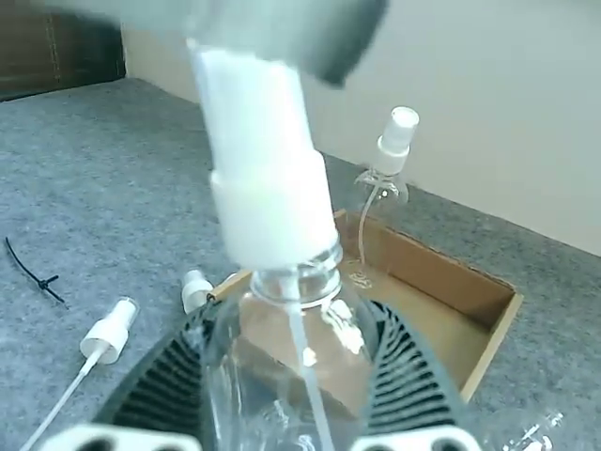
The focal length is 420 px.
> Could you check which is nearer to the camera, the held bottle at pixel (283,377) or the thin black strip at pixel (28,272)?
the held bottle
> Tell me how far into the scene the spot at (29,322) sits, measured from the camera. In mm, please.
about 281 millimeters
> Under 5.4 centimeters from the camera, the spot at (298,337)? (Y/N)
N
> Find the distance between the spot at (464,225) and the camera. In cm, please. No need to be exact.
about 44 centimeters
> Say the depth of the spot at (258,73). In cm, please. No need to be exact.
about 7 centimeters
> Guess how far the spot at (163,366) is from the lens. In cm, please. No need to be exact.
about 9 centimeters
